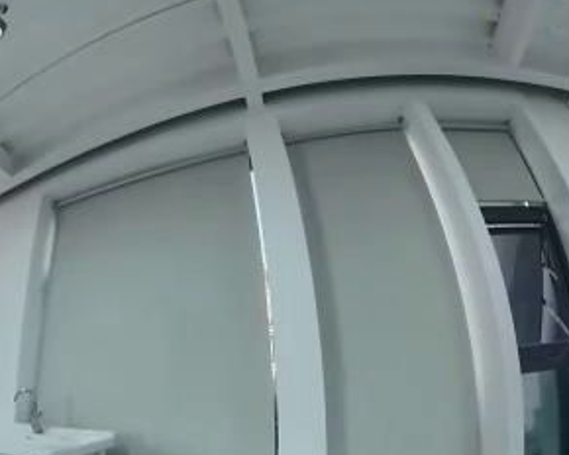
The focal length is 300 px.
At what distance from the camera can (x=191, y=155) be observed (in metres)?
2.076

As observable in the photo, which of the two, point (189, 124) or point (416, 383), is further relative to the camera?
point (189, 124)

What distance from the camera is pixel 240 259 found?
1.681 m

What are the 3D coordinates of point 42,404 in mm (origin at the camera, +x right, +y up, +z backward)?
(-1461, -1054, -1187)

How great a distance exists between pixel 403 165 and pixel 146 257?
167.0 centimetres

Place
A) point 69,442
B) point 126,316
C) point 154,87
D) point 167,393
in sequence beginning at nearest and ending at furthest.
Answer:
point 69,442 < point 167,393 < point 126,316 < point 154,87

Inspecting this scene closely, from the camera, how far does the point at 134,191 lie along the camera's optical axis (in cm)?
198.5

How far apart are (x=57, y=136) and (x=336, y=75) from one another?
1955mm

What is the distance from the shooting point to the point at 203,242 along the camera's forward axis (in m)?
1.745

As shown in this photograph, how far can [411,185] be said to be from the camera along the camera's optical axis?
1921mm

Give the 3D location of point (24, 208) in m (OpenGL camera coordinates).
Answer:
(-1.980, 0.309, -1.830)

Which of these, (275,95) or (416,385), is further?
(275,95)

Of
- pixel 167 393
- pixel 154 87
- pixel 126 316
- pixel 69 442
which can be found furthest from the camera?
pixel 154 87

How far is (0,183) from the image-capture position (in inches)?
71.77

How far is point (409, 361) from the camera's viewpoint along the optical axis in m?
1.412

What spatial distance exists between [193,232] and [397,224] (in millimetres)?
1158

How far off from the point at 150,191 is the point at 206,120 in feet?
1.978

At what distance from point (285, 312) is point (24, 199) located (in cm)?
224.5

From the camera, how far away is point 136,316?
151.2 centimetres

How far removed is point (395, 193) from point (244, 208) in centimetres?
87.9

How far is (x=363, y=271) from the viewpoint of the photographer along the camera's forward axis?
1.644 metres

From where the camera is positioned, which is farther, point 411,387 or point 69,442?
point 411,387

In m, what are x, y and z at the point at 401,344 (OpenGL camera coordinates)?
(0.599, -0.523, -1.455)
